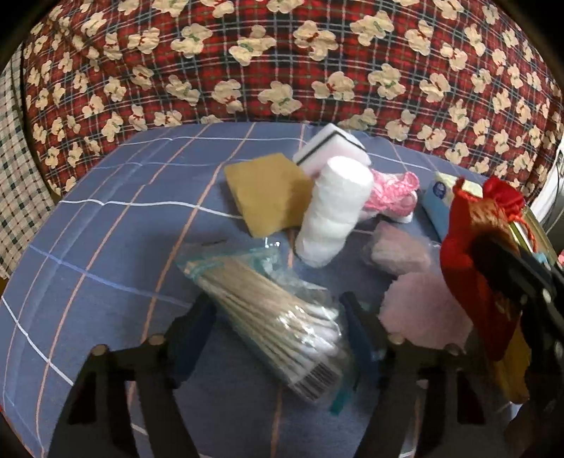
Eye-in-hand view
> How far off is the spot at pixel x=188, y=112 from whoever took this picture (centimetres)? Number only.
36.2
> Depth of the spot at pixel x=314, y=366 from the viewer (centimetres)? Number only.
8.6
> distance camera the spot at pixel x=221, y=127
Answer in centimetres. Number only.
35.2
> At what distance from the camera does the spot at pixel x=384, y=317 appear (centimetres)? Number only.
10.7
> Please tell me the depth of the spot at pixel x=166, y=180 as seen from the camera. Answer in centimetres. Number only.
22.6
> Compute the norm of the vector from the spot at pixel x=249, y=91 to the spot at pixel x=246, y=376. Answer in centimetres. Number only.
40.4
